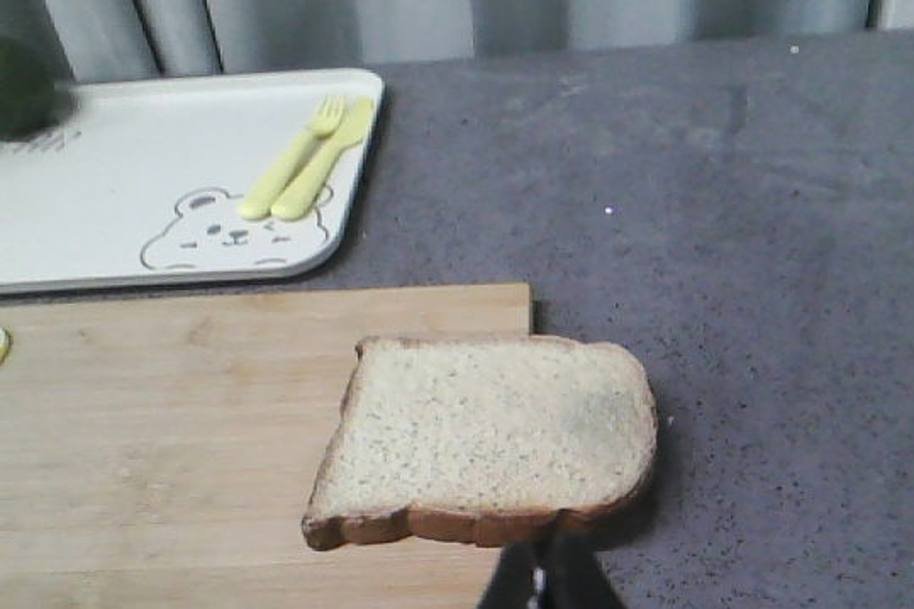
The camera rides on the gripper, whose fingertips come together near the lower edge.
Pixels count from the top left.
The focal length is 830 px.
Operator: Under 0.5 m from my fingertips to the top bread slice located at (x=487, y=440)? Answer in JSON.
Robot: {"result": true}
